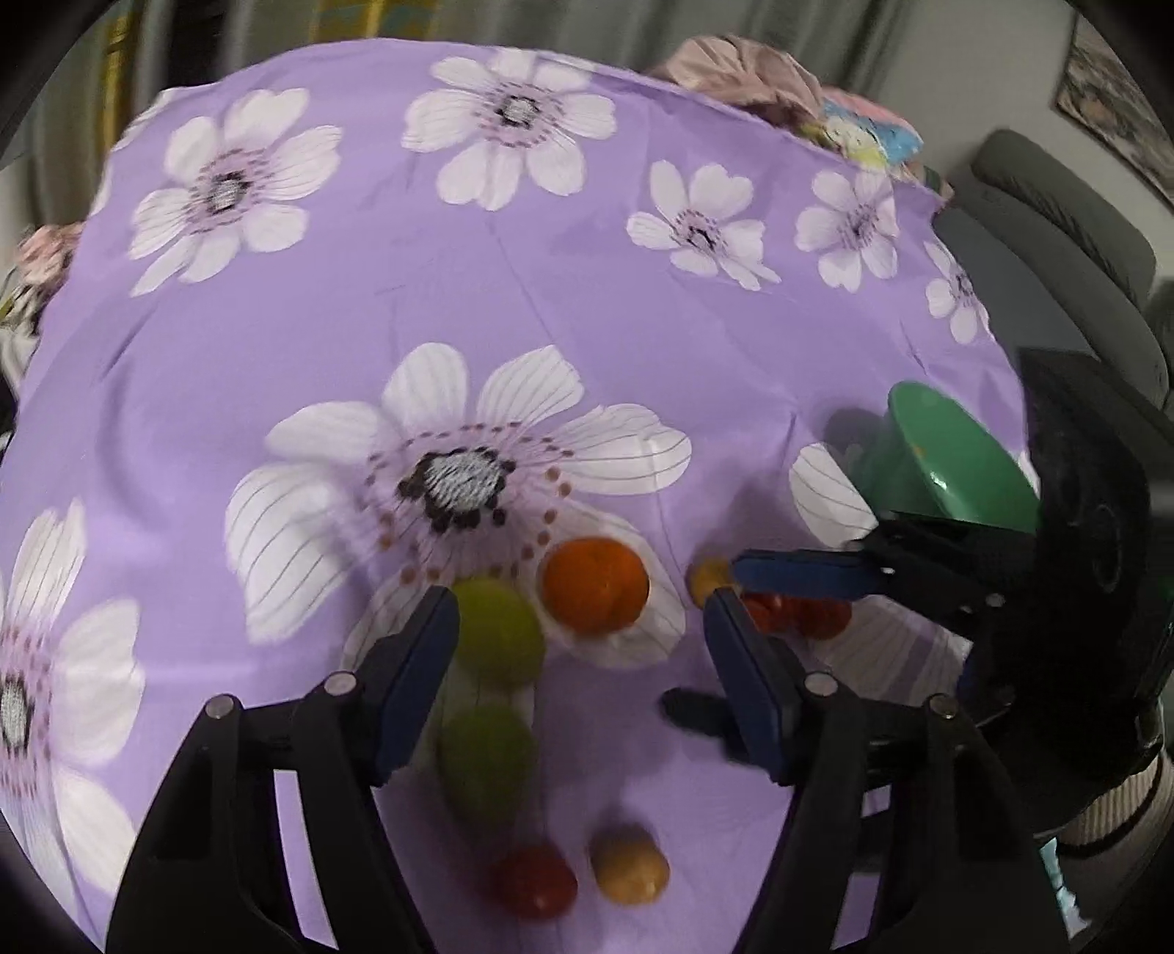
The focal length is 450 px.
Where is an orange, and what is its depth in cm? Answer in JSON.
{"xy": [596, 583], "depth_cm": 17.0}
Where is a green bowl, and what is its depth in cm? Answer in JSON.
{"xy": [947, 470], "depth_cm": 31.3}
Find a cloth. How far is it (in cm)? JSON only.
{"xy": [513, 293], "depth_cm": 33.0}
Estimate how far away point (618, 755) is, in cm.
15.6
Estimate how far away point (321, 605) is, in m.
0.14
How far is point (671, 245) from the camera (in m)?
0.50
